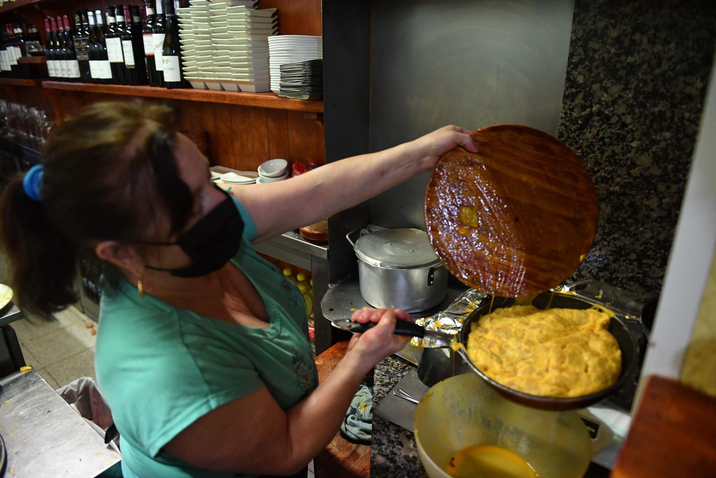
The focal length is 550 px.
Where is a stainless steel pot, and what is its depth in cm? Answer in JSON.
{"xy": [399, 270], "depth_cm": 133.9}
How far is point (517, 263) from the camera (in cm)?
94.9
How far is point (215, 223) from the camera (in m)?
0.819
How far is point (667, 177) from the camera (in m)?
1.039
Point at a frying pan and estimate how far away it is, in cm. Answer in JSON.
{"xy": [502, 389], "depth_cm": 75.7}
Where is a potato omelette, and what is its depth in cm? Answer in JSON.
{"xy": [546, 349], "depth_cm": 79.7}
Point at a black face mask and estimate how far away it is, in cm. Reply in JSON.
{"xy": [209, 240], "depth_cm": 82.1}
